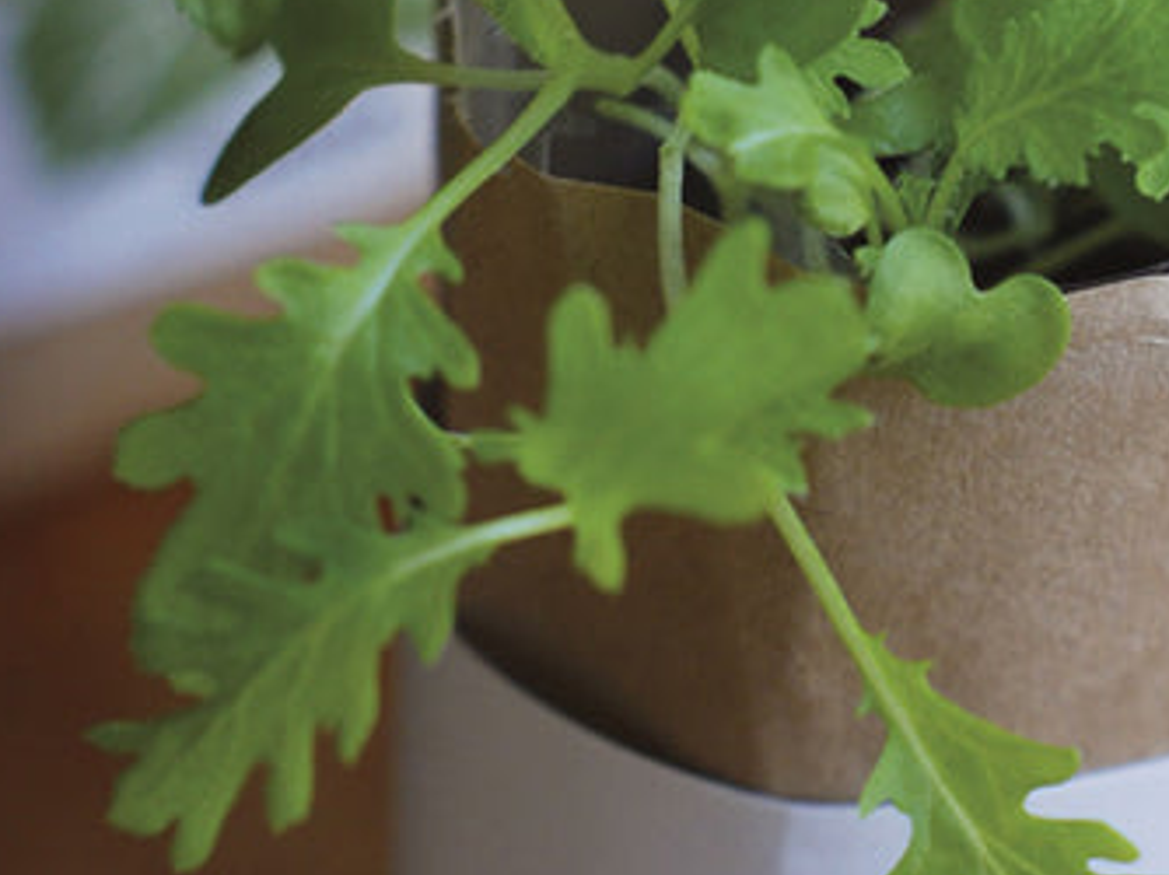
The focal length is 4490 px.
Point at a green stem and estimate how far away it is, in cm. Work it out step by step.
Position in the image: (834, 603)
Edges: (778, 498), (890, 722)
Size in pixels = sqrt((890 - 778)**2 + (722 - 498)**2) = 250 px
Actual size ~ 1.4 cm
Depth = focal length * actual size / size in pixels = 4490 * 1.4 / 250 = 25.1 cm
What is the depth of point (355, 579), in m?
0.249
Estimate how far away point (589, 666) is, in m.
0.295
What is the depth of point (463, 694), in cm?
30.3
